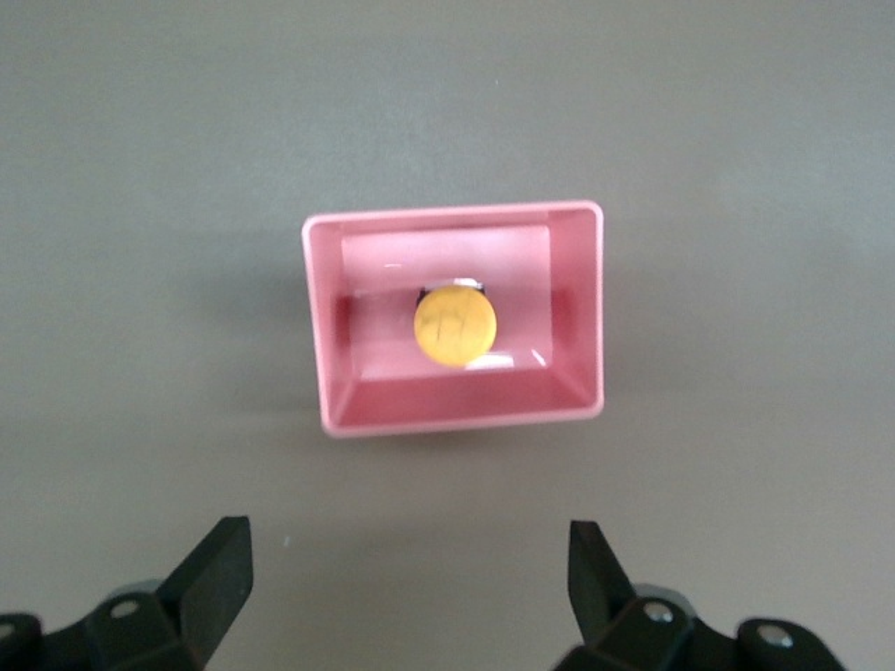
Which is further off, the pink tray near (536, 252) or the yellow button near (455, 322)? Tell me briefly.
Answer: The pink tray.
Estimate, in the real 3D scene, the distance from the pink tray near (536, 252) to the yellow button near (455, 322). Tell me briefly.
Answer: Approximately 0.104 metres.
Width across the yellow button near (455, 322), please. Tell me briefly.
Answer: I'd put it at 0.038 metres.
